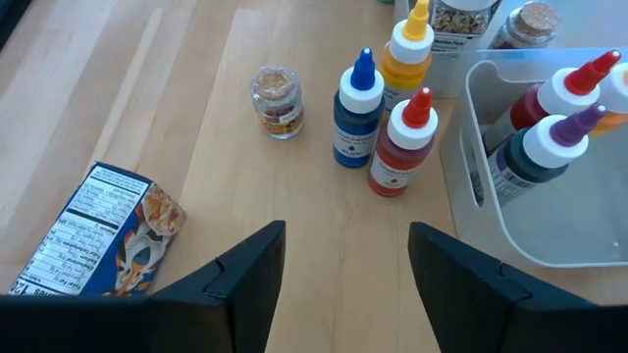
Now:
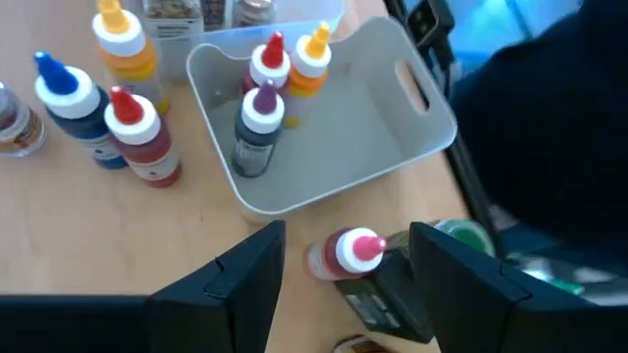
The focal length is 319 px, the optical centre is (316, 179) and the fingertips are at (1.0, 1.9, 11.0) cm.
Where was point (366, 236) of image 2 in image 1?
out of view
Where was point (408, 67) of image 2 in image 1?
out of view
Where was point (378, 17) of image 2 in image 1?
out of view
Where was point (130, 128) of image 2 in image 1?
[411, 132]
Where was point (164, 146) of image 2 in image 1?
[423, 157]
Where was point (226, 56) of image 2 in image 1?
[499, 77]
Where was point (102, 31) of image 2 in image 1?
[400, 37]
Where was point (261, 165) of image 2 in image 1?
[505, 203]
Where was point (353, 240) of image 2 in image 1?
out of view
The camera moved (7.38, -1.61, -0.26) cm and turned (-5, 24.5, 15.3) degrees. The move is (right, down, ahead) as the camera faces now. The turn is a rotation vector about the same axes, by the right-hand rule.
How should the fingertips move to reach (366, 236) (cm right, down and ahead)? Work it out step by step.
Same point in image 1: out of view, so can't triangulate
Depth by eye ≈ 19.9 cm
Right of the camera = (x - centre x) * depth / focal length = (366 - 316) * 19.9 / 319 = 3.1 cm
Down from the camera = (y - centre y) * depth / focal length = (236 - 179) * 19.9 / 319 = 3.6 cm
From the fingertips = (right, down, depth) - fingertips = (3.1, 3.6, 19.9) - (1.0, 1.9, 11.0) = (2.1, 1.7, 8.9) cm
Between the fingers? no
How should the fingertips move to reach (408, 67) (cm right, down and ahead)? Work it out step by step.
Same point in image 1: out of view, so can't triangulate
Depth by eye ≈ 30.4 cm
Right of the camera = (x - centre x) * depth / focal length = (408 - 316) * 30.4 / 319 = 8.8 cm
Down from the camera = (y - centre y) * depth / focal length = (67 - 179) * 30.4 / 319 = -10.7 cm
From the fingertips = (right, down, depth) - fingertips = (8.8, -10.7, 30.4) - (1.0, 1.9, 11.0) = (7.8, -12.6, 19.4) cm
Between the fingers? no
